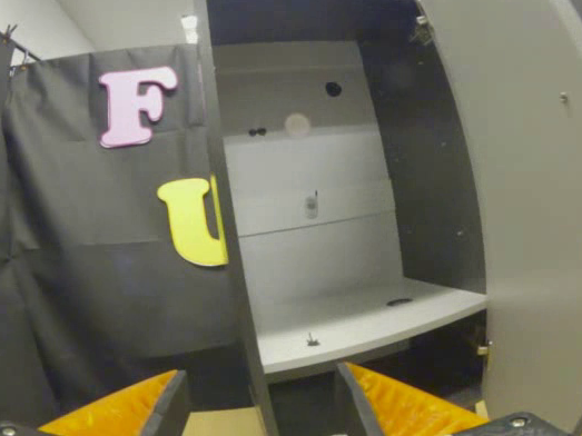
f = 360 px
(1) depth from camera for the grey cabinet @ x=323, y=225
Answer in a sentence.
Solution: In camera coordinates, the grey cabinet @ x=323, y=225 has a depth of 0.634 m.
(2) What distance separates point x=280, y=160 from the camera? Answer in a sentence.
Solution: Point x=280, y=160 lies at roughly 0.606 m from the camera.
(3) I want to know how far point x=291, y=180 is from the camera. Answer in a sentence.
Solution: Point x=291, y=180 lies at roughly 0.615 m from the camera.
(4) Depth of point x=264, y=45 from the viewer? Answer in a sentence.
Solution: The camera sees point x=264, y=45 at a depth of 0.581 m.
